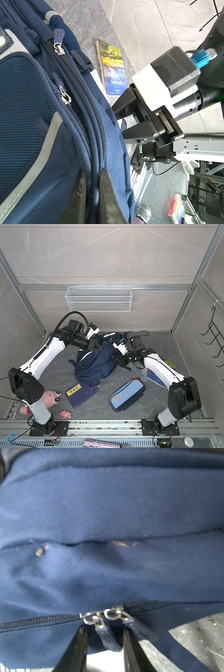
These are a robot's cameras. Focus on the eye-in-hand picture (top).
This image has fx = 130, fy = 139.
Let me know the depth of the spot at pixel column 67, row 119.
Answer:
88mm from the camera.
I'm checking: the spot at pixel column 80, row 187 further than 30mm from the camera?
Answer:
Yep.
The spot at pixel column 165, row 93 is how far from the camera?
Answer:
Somewhere near 107mm.
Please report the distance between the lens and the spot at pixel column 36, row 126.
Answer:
Roughly 101mm from the viewpoint.
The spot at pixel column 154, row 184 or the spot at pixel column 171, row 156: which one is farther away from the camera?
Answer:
It would be the spot at pixel column 154, row 184.
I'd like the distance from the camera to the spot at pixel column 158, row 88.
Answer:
108mm, roughly.
